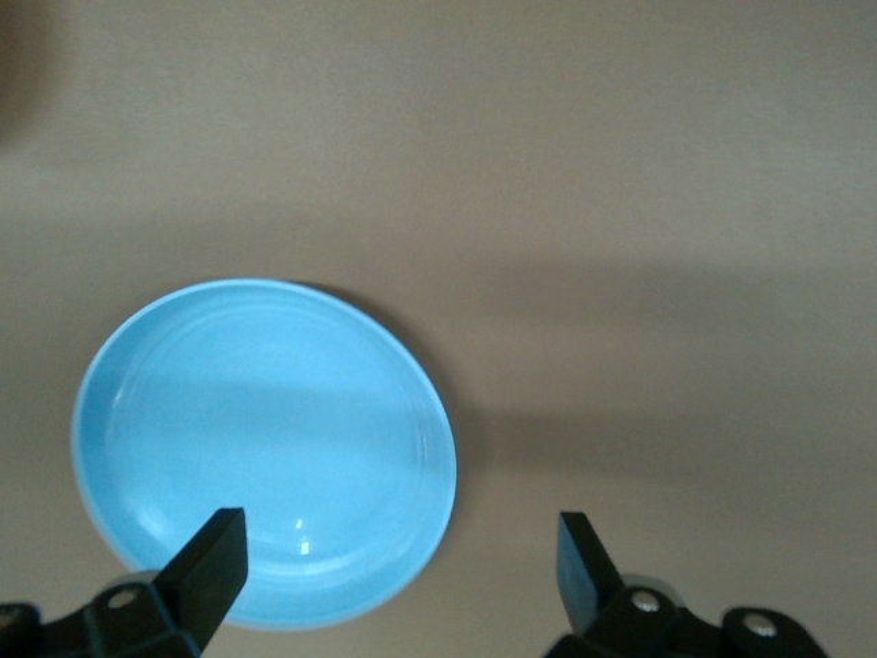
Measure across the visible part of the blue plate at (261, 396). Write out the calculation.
Real size ≈ 19.8 cm
Edge pixels: (95, 358), (438, 542)
Apparent size = √((438 − 95)² + (542 − 358)²) = 389 px
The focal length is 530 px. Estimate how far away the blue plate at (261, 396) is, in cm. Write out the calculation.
Depth = focal length × real size / apparent size = 530 × 19.8 / 389 = 27.0 cm
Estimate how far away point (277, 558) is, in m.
0.305
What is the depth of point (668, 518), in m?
0.299
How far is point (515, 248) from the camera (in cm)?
26.3
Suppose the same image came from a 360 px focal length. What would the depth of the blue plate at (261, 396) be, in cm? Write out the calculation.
Depth = focal length × real size / apparent size = 360 × 19.8 / 389 = 18.3 cm
